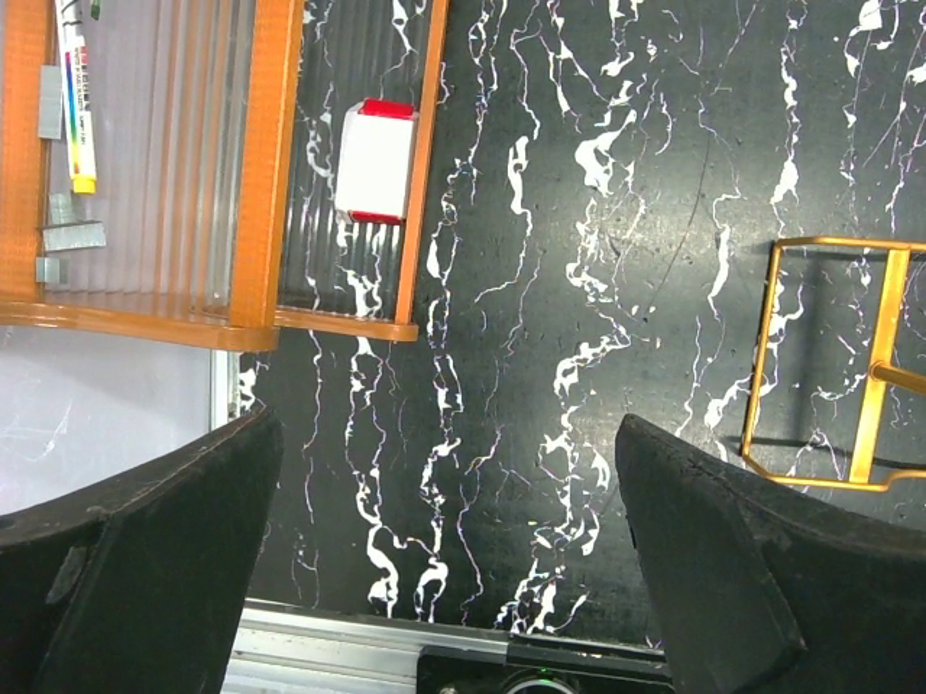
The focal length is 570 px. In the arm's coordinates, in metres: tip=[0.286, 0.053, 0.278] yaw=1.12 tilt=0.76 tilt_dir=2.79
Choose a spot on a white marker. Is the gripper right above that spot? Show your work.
White marker: at (77, 93)
Where the gripper would land: (487, 336)
Gap right in the picture ≈ -0.185 m
Gap up in the picture ≈ 0.125 m
Picture right, in the arm's axes = (cos(yaw), sin(yaw)) = (cos(1.12), sin(1.12)) = (0.436, 0.900)
Picture up, in the arm's axes = (-sin(yaw), cos(yaw)) = (-0.900, 0.436)
Move = gap right * picture right + gap up * picture up = -0.185 * (0.436, 0.900) + 0.125 * (-0.900, 0.436) = (-0.193, -0.112) m
Target = tip + move = (0.286, 0.053) + (-0.193, -0.112) = (0.093, -0.059) m
Length of the move = sqrt((-0.193)^2 + (-0.112)^2) = 0.223 m
Lined up (within 0.02 m)? 0.223 >= 0.02, so no
